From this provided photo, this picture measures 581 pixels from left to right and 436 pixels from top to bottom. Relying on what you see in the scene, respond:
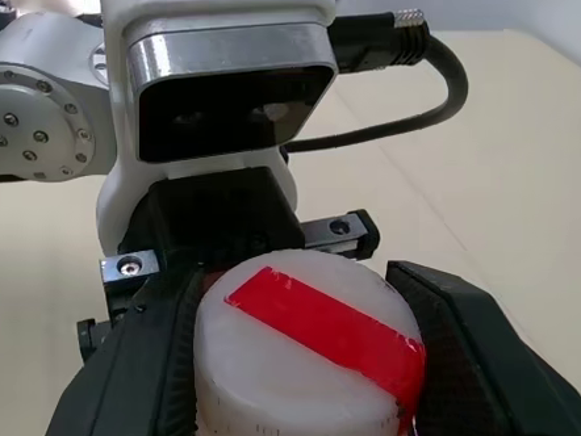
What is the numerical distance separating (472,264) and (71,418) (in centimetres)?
35.9

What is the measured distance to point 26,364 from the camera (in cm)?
28.4

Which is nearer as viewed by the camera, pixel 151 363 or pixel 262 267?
pixel 151 363

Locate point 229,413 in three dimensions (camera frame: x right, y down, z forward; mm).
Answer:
(-9, 29, 76)

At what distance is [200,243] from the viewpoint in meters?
0.131

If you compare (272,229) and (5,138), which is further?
(5,138)

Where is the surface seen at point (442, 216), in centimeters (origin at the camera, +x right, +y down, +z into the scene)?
(11.9, -0.1, 42.3)

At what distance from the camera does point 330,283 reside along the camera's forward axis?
9.1cm

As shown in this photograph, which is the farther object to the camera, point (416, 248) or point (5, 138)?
point (416, 248)

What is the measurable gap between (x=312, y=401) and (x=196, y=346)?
20 millimetres

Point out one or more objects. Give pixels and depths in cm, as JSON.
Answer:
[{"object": "bottle", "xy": [306, 407], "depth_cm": 7.5}]

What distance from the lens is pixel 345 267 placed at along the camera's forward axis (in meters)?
0.095

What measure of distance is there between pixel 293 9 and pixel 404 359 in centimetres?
6.6

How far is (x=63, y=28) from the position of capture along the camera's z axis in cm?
18.6

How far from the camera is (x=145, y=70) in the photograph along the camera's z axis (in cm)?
8.9

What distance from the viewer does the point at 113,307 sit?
0.121 m

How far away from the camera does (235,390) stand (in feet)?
0.248
